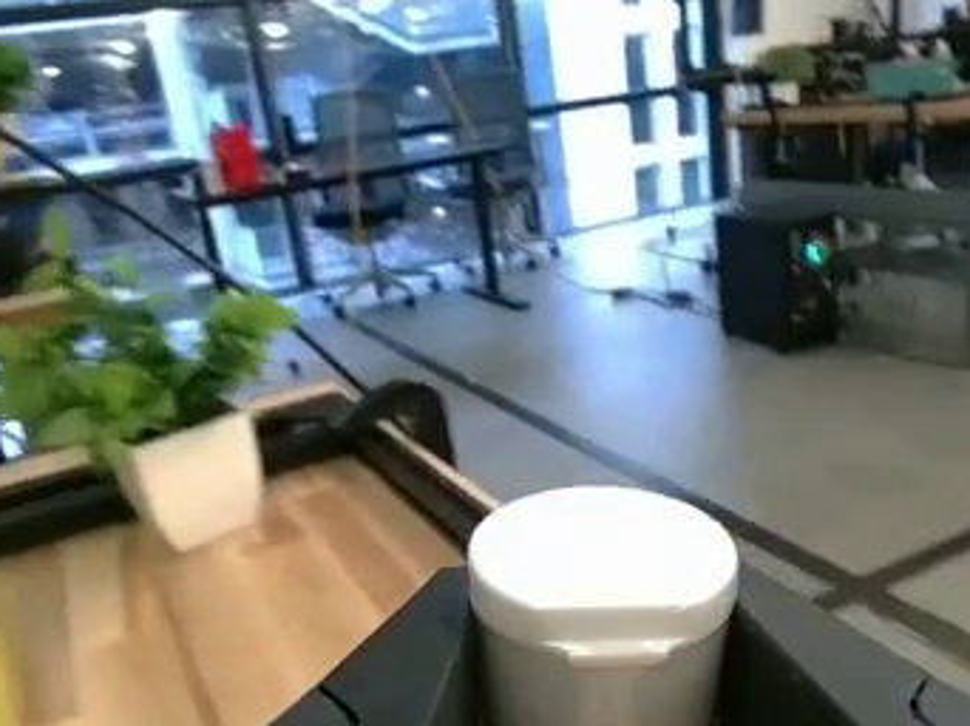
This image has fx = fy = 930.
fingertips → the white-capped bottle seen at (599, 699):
2 centimeters
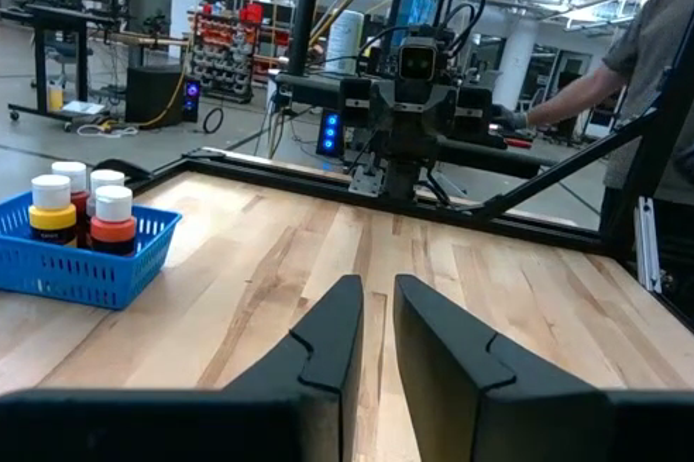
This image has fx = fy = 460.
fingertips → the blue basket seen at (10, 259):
37 centimeters
